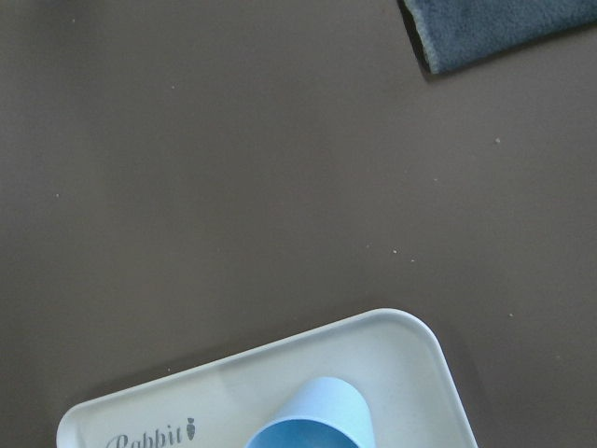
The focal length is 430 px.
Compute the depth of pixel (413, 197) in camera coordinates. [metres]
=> Roughly 0.289 m.
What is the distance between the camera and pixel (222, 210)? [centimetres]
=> Estimated at 32.0 cm.
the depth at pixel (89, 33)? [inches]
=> Roughly 13.4 in from the viewpoint.
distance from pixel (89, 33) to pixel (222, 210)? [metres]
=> About 0.180 m apart.
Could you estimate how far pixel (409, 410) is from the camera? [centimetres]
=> 29.2 cm, roughly.
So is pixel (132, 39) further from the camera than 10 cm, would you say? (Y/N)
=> Y.
